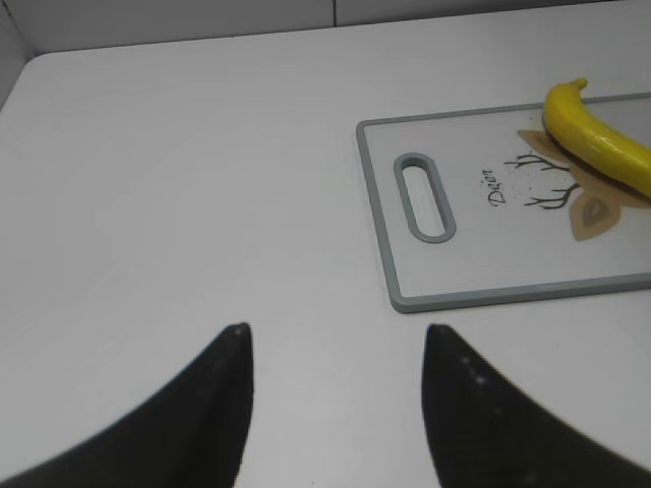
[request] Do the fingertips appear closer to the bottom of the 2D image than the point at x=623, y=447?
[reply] no
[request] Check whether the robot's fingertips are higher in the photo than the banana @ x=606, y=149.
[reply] no
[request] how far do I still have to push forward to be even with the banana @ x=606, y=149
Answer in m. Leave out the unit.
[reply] 0.326
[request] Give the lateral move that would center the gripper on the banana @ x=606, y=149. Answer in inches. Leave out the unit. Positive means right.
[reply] 9.2
